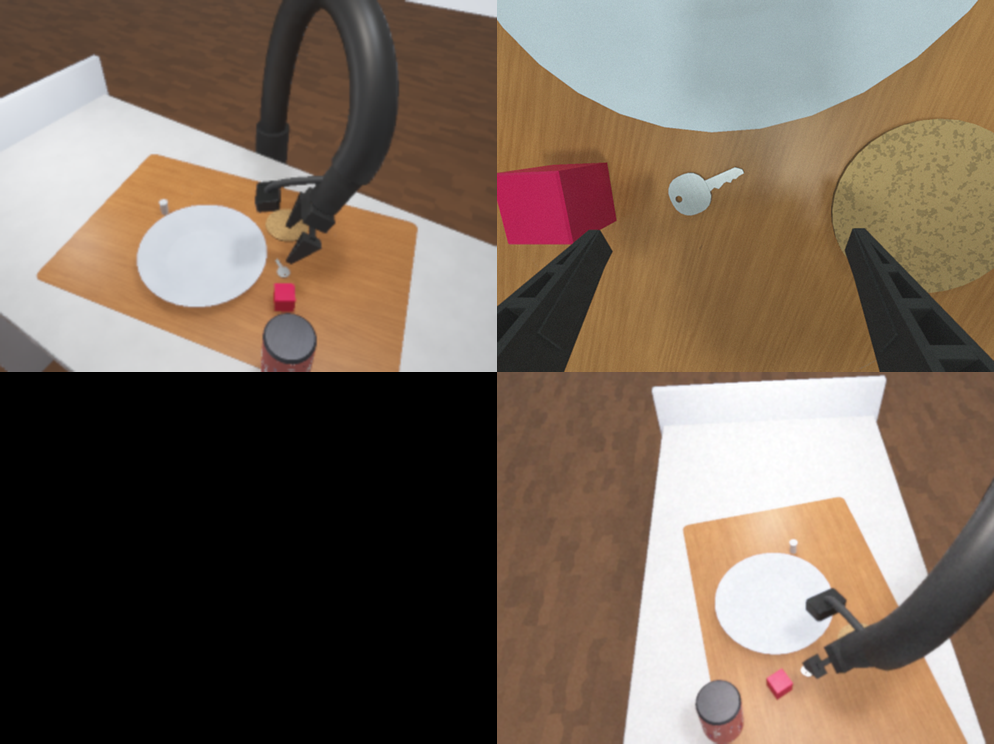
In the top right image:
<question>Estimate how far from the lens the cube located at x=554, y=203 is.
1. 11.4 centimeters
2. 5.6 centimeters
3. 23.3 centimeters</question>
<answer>1. 11.4 centimeters</answer>
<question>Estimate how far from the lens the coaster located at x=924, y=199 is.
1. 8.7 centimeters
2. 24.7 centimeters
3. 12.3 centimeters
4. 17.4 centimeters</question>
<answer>3. 12.3 centimeters</answer>
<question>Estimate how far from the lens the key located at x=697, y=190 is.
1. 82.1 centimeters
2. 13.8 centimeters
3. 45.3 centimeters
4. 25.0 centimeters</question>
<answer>2. 13.8 centimeters</answer>
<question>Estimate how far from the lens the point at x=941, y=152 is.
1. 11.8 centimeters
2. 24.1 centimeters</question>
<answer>1. 11.8 centimeters</answer>
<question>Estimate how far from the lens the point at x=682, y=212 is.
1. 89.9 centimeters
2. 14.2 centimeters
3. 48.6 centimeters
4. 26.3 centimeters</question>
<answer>2. 14.2 centimeters</answer>
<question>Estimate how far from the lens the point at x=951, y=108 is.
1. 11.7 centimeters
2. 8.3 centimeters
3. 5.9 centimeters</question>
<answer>1. 11.7 centimeters</answer>
